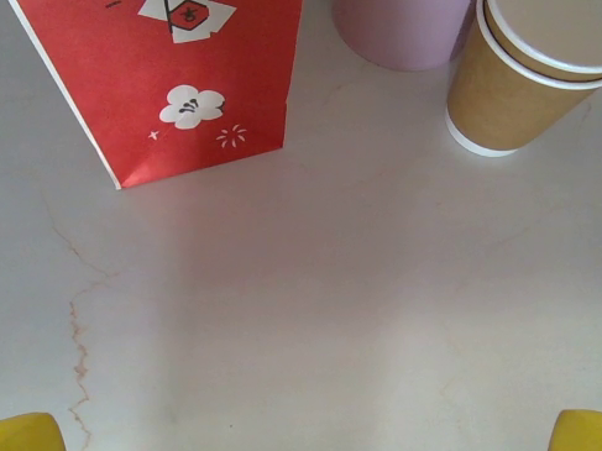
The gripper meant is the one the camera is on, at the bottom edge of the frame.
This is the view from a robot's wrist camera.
Input: Check the distance from my fingertips to the lidless tan paper cup located at <544, 66>. In inches, please.
Output: Close to 8.7 inches.
